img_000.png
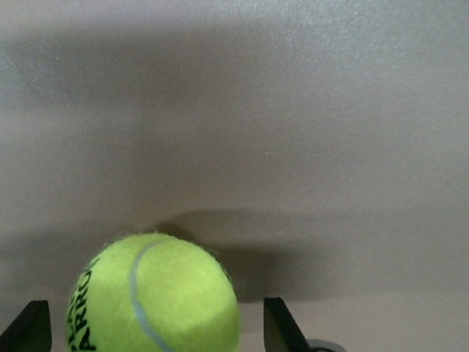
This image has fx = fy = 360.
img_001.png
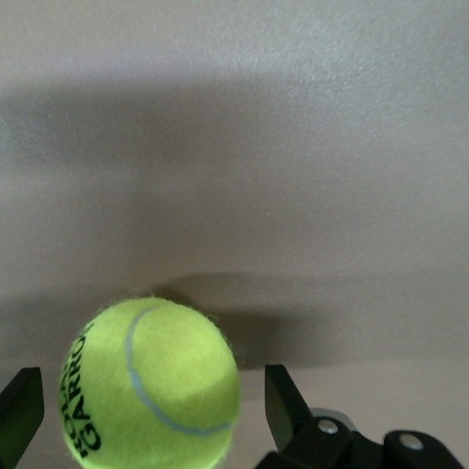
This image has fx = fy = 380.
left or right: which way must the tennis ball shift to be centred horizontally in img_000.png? right
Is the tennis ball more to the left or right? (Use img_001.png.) left
